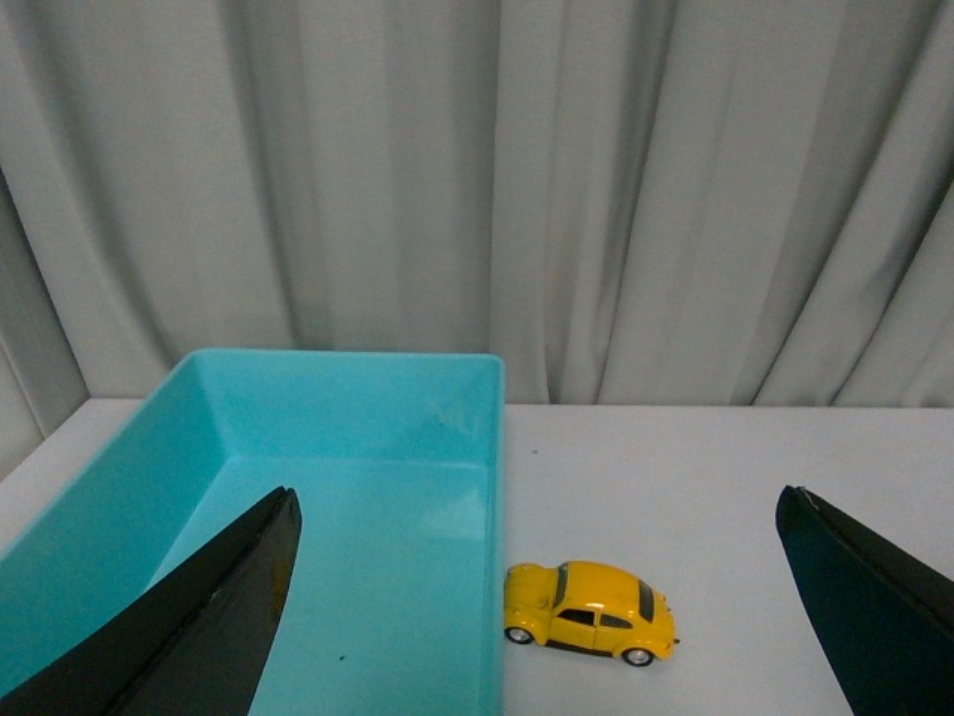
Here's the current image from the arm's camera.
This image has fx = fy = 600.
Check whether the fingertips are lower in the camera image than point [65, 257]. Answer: Yes.
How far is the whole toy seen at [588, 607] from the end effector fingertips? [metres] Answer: Close to 0.264 m.
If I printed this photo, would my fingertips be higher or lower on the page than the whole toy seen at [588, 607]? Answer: In the photo, the fingertips appear higher than the whole toy seen at [588, 607].
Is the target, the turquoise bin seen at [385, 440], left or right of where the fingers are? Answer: It's left for the turquoise bin seen at [385, 440].
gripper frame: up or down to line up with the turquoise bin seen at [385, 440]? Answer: It's down in the gripper's frame.
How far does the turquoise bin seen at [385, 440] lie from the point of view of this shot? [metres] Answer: About 0.482 m.
